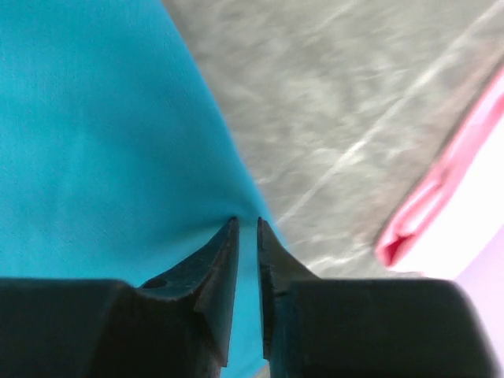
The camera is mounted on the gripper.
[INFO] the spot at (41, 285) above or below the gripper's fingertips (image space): below
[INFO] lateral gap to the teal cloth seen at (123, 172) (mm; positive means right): -44
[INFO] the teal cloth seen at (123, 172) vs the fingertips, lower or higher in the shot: higher
